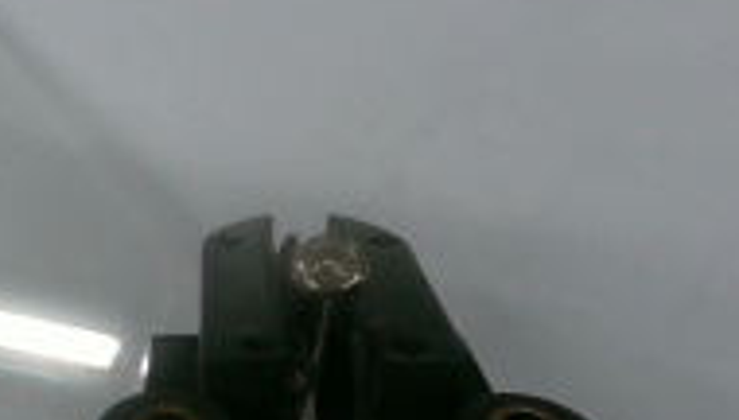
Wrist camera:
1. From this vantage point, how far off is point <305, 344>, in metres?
0.090 m from the camera.
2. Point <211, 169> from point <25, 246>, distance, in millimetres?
About 39 mm apart.
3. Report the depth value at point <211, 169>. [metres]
0.162 m from the camera.
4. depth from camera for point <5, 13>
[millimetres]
Somewhere near 179 mm.
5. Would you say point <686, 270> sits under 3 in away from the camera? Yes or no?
No
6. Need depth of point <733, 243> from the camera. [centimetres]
Point <733, 243> sits about 16.6 cm away.
